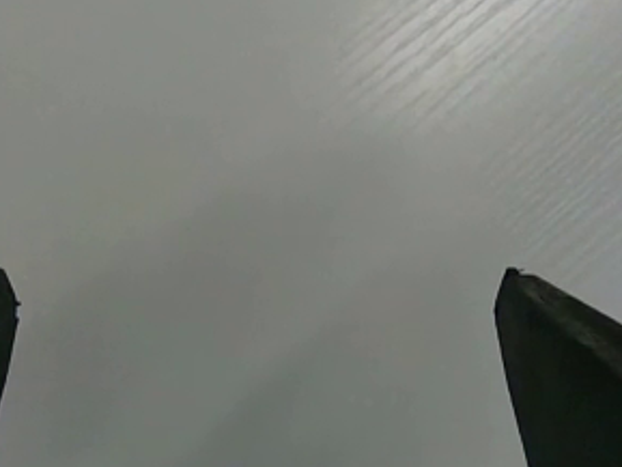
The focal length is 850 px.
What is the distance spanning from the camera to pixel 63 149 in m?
0.298

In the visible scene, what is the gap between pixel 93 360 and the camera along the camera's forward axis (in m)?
0.307

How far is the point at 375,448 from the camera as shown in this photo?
305mm

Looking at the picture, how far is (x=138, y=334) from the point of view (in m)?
0.305

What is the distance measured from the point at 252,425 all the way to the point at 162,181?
93 millimetres

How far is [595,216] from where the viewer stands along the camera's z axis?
11.45 inches

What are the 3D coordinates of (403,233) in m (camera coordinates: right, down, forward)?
(0.032, 0.000, 0.295)

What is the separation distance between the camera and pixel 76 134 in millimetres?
297

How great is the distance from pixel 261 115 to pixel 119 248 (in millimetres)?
70

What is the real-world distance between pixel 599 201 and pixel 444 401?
88 millimetres

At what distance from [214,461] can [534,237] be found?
0.457 feet

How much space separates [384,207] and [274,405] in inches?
3.19

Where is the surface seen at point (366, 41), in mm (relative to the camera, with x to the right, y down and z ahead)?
(19, -66, 288)

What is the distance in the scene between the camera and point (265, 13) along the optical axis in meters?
0.288

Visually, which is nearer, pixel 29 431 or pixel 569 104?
pixel 569 104

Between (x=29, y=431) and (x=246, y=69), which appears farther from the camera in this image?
(x=29, y=431)

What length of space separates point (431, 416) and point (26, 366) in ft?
0.483

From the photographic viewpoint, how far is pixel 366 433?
0.305m

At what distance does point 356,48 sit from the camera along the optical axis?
0.288 m

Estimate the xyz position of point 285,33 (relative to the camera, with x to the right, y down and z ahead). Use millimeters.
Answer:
(-9, -69, 289)
